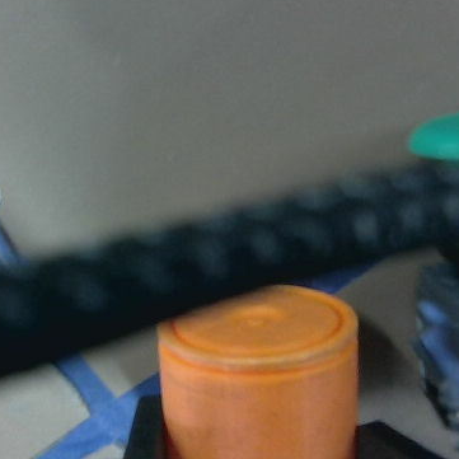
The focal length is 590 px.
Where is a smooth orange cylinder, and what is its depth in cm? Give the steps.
Position in the image: (258, 366)
Opposite edges: (163, 403), (356, 403)
Apparent size = 356 − 163 = 193 px
Real size ≈ 4.3 cm
Depth = focal length × real size ÷ apparent size = 590 × 4.3 ÷ 193 = 13.1 cm
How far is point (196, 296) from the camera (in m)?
0.157
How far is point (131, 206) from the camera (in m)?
0.160
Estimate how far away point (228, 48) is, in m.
0.152
